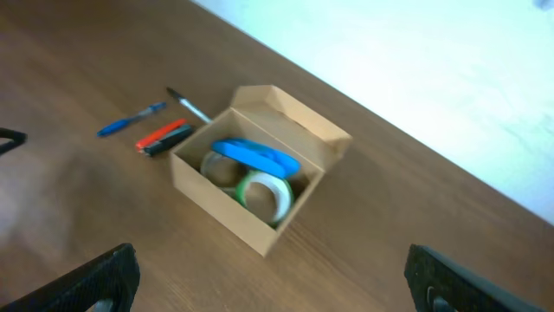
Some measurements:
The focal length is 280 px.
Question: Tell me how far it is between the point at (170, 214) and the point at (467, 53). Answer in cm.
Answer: That's roughly 61.0 cm.

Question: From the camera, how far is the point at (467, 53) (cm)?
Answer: It's about 52.7 cm away.

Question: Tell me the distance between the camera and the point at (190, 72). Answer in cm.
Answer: 66.3 cm or so.

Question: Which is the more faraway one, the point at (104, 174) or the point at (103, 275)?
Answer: the point at (104, 174)

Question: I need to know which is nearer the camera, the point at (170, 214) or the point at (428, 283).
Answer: It's the point at (428, 283).

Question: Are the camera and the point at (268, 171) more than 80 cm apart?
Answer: No

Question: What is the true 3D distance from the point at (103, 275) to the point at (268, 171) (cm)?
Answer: Approximately 35.6 cm.

